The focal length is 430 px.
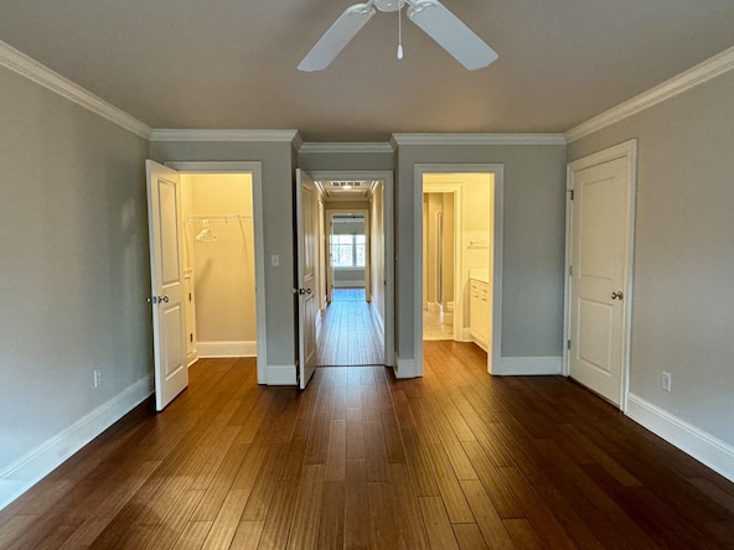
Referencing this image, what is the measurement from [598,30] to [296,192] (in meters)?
2.59

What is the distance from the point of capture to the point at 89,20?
2016 millimetres

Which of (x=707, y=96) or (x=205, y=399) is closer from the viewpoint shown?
(x=707, y=96)

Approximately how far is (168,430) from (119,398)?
56 centimetres

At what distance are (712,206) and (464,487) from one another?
7.15ft

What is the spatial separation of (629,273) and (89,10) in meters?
3.66

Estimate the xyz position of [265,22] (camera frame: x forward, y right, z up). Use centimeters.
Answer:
(204, -47, 118)

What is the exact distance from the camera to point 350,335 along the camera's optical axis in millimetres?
6347

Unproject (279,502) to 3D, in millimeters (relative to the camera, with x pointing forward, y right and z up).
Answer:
(2228, -449, -1171)

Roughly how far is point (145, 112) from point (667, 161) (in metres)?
3.80

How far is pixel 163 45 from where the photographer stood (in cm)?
226

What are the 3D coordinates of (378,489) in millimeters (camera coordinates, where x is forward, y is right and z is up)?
(2314, 64, -1154)

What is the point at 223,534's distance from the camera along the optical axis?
6.49 feet

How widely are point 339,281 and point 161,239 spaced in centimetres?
1044

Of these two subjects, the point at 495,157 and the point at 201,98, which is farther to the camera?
the point at 495,157

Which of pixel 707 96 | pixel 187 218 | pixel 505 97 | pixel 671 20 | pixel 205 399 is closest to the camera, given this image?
pixel 671 20

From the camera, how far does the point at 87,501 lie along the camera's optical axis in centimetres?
226

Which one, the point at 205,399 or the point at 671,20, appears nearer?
the point at 671,20

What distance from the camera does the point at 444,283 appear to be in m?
7.83

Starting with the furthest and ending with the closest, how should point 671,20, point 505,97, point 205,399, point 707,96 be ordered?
point 205,399 → point 505,97 → point 707,96 → point 671,20

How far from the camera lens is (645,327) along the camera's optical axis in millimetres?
3093

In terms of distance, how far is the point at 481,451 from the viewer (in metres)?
2.72

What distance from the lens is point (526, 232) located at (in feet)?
13.8
